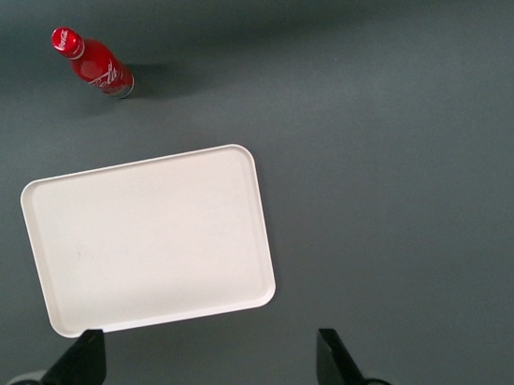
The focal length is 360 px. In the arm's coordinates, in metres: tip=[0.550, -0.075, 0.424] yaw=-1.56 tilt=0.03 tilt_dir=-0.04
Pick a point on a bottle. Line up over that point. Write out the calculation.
Bottle: at (92, 62)
Where the gripper would land: (224, 219)
Offset right in the image ≈ -0.152 m
Offset up in the image ≈ 0.211 m
Image right, in the arm's axes = (cos(yaw), sin(yaw)) = (cos(-1.56), sin(-1.56)) = (0.011, -1.000)
Image up, in the arm's axes = (-sin(yaw), cos(yaw)) = (1.000, 0.011)
Move = offset right × image right + offset up × image up = -0.152 × (0.011, -1.000) + 0.211 × (1.000, 0.011) = (0.209, 0.154) m
Goal = tip + move = (0.550, -0.075) + (0.209, 0.154) = (0.759, 0.079) m
Length of the move = √(0.209² + 0.154²) = 0.260 m
Lined up before moving (within 0.02 m)? 0.260 ≥ 0.02, so no
